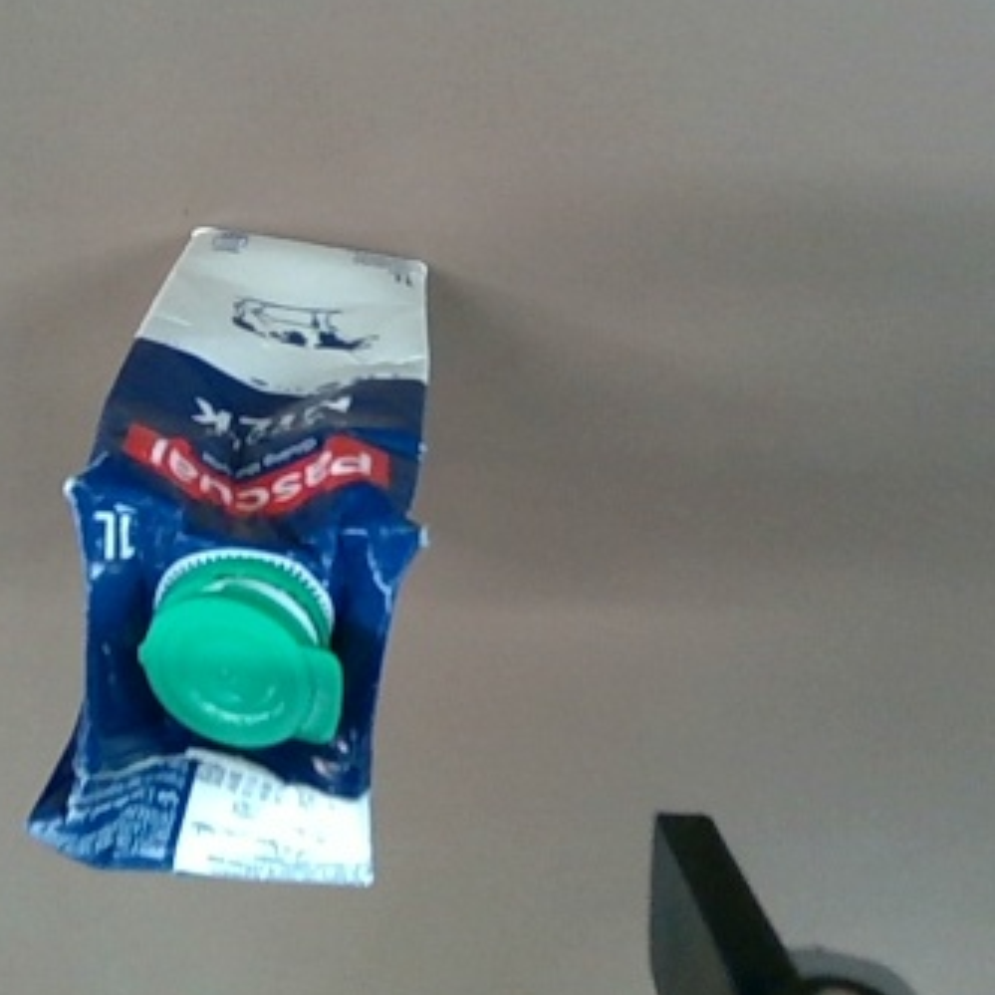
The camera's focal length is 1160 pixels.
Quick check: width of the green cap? 3.2 cm
